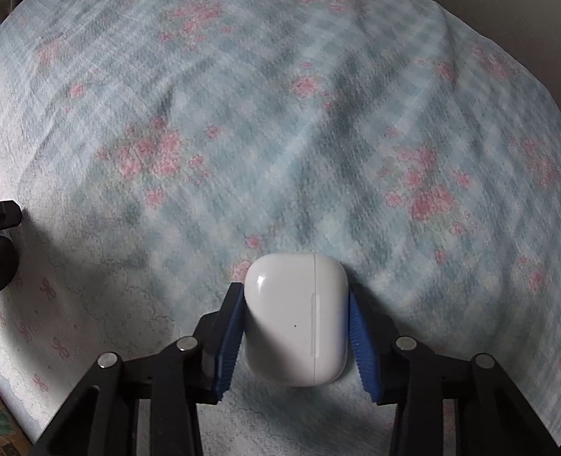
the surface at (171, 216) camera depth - 0.123 m.
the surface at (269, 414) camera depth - 0.106 m.
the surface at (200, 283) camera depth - 0.119 m.
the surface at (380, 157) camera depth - 0.123 m.
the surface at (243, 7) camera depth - 0.137 m.
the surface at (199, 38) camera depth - 0.136 m.
